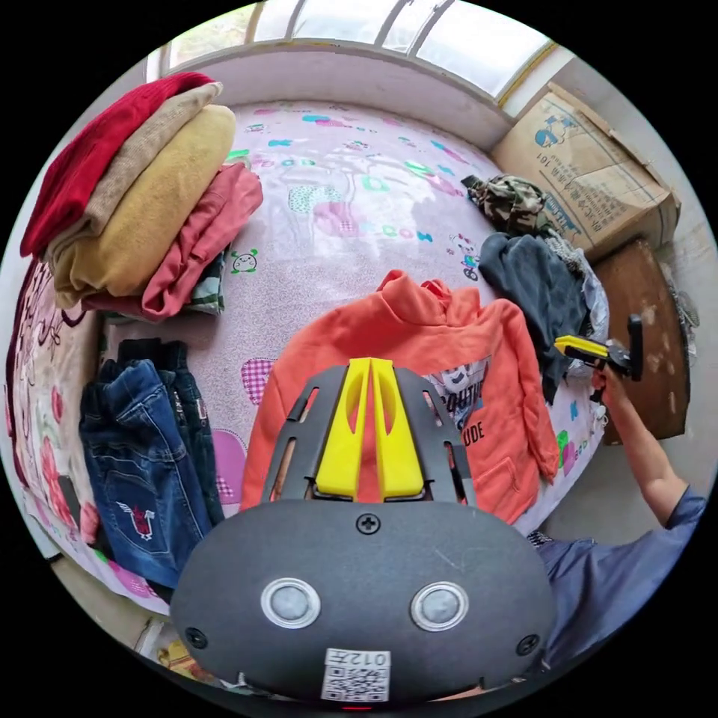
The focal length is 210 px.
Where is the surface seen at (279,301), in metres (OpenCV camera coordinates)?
(-0.153, -0.119, 0.364)

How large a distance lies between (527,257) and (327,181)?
0.696 metres

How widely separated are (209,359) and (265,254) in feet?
0.782

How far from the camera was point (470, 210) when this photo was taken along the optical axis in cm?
62.6

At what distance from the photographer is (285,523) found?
46mm

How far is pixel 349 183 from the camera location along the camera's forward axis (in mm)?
485

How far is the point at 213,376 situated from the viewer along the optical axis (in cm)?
31.0

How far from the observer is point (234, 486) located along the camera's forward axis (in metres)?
0.283

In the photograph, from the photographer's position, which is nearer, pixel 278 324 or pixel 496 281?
pixel 278 324

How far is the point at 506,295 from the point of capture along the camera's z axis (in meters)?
0.506

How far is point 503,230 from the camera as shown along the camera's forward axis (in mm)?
619

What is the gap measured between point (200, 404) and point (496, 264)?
795mm

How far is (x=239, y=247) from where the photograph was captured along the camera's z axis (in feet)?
1.198

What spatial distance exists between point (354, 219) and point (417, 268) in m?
0.203

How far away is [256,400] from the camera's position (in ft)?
1.060

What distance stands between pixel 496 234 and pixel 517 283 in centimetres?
19.5

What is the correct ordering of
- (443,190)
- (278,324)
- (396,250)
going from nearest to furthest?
(278,324) → (396,250) → (443,190)

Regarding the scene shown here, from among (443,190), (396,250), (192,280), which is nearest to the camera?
(192,280)

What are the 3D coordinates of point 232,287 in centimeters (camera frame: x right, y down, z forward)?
(-24.8, -15.1, 34.7)

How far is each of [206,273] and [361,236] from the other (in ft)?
1.138

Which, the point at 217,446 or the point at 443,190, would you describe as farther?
the point at 443,190

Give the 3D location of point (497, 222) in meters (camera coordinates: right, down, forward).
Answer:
(0.545, -0.572, 0.618)

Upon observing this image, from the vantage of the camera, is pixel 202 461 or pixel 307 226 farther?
pixel 307 226
